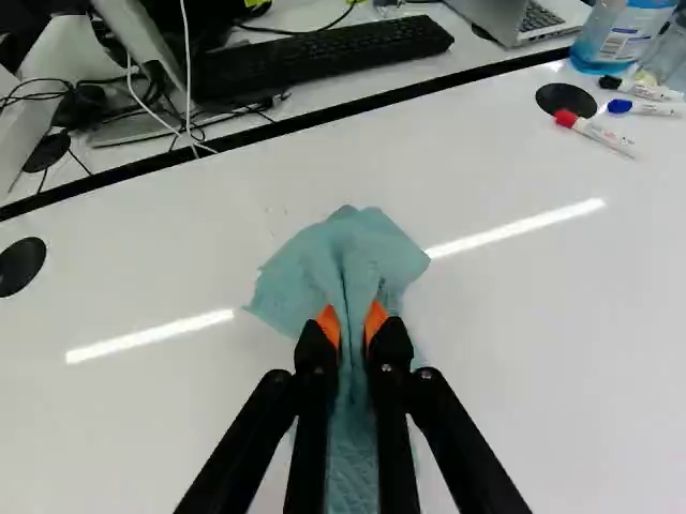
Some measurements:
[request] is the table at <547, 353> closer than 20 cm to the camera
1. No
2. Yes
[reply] 1. No
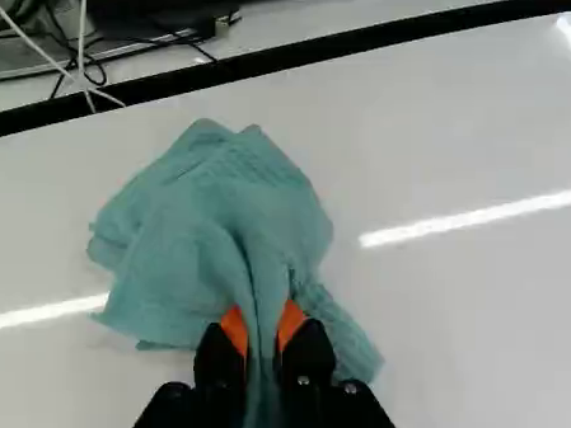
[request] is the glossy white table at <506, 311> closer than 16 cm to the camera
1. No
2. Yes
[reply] 1. No
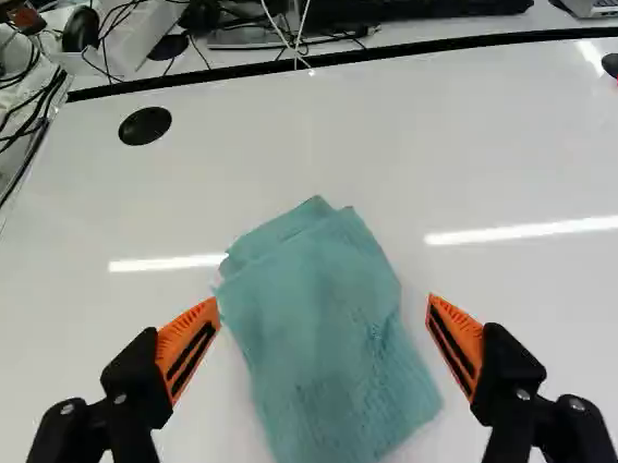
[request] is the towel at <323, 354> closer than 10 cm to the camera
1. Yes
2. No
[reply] 2. No
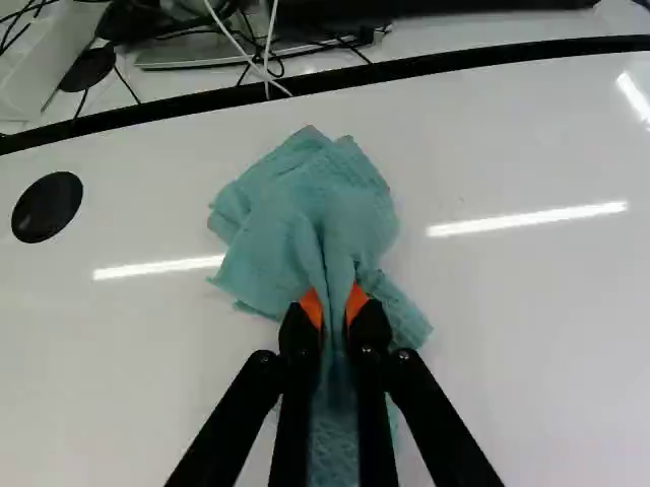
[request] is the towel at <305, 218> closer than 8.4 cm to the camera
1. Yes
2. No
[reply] 2. No
